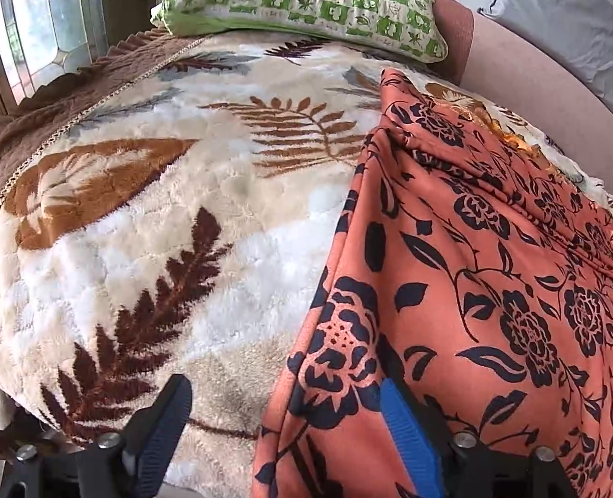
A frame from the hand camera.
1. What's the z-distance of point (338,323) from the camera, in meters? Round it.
0.13 m
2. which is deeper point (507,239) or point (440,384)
Point (507,239)
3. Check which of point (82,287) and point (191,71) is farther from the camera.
Point (191,71)
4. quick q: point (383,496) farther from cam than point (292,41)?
No
